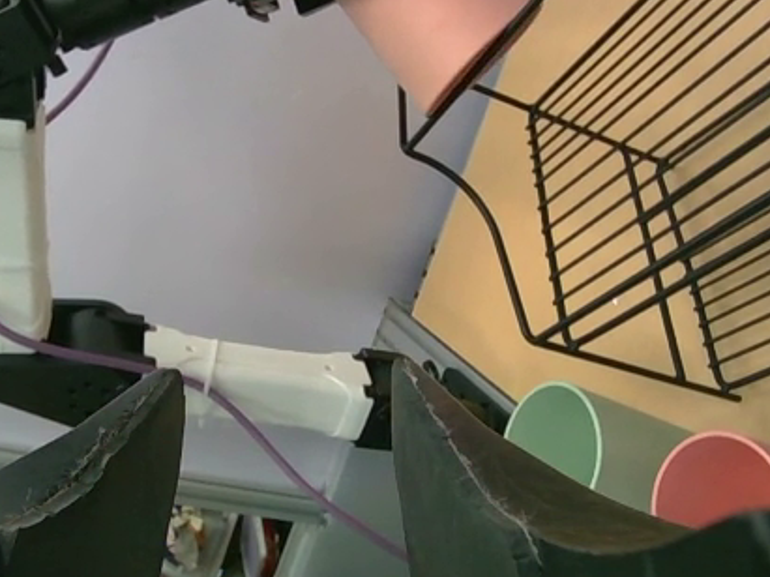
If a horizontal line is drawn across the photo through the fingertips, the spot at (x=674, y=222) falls above it.
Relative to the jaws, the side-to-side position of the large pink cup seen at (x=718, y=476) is 220 millimeters to the right.
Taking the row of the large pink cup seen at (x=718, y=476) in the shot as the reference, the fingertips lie above it.
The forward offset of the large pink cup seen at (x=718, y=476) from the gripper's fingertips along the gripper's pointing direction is 87 millimeters.
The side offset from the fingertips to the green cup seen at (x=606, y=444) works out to 167 millimeters to the right.
